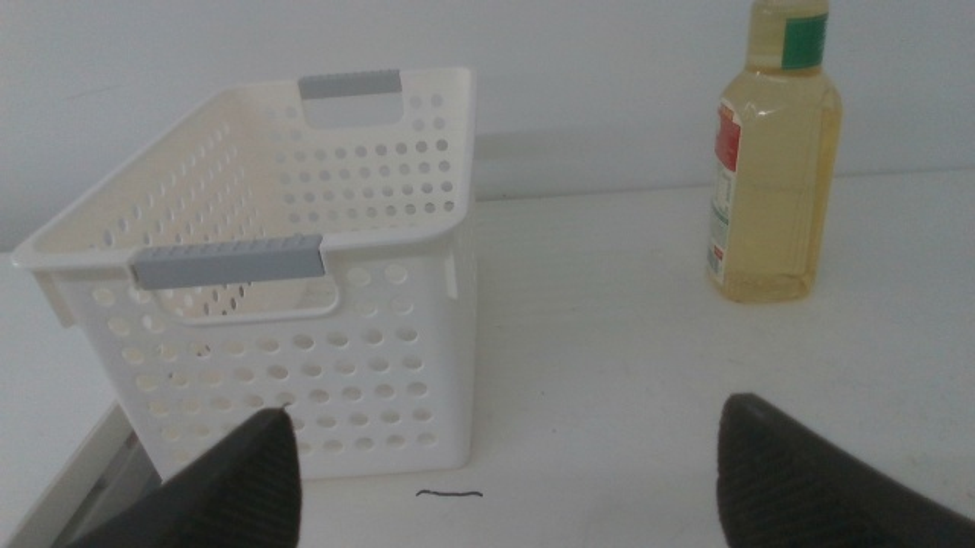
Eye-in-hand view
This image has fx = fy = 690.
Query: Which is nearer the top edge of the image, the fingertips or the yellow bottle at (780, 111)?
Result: The yellow bottle at (780, 111).
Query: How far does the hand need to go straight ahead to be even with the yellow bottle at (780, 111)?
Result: 27.6 cm.
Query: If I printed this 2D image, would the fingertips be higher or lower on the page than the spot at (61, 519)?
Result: Higher.
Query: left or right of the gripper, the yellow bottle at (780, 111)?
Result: Right.
